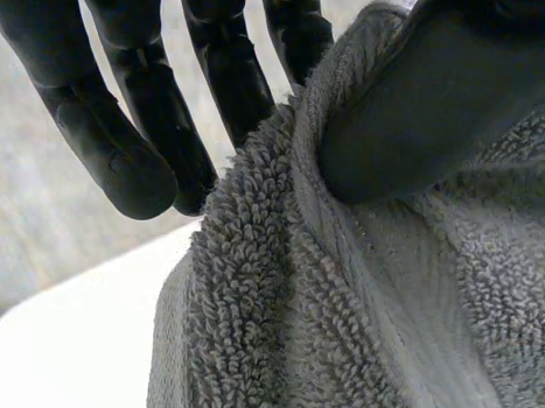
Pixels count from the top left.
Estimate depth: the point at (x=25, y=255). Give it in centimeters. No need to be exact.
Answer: I'd estimate 62cm.
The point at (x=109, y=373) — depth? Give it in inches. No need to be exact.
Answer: Roughly 17in from the viewpoint.
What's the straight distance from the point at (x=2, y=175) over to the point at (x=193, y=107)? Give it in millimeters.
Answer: They're about 261mm apart.
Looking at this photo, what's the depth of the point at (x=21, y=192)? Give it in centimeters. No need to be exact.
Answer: 60cm from the camera.
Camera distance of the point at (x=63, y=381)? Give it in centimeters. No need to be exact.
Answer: About 44cm from the camera.
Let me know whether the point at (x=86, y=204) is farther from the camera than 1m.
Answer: No
